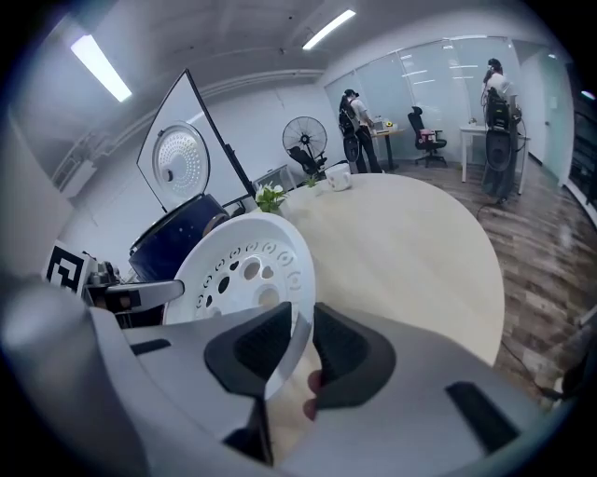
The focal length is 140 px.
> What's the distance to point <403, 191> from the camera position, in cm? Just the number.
36.5
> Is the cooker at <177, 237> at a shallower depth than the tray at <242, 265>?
No.
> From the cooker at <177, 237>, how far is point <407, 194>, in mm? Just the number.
565
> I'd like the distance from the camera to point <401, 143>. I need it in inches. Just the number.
96.6
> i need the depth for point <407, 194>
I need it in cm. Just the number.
34.6
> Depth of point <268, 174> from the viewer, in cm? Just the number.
266.3
